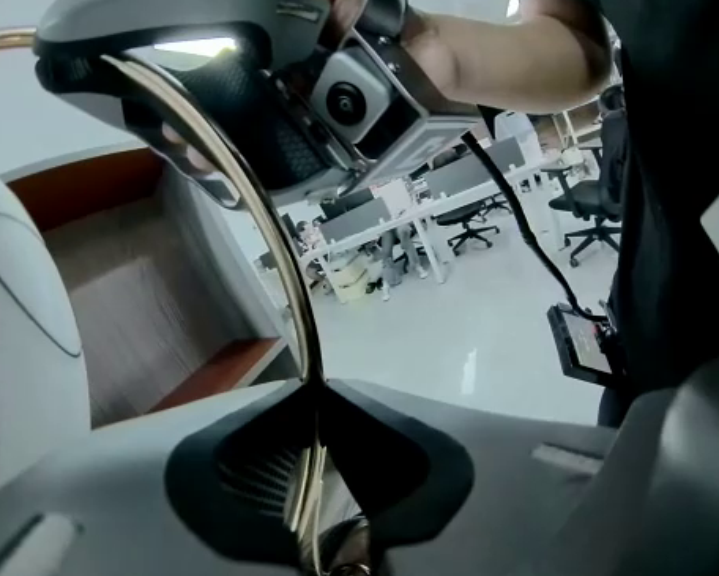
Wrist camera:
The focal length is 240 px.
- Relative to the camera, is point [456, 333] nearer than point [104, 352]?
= no
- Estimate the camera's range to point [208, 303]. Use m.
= 0.32
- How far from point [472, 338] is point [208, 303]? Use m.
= 1.50
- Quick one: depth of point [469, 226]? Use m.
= 2.46
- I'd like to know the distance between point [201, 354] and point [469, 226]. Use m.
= 2.69
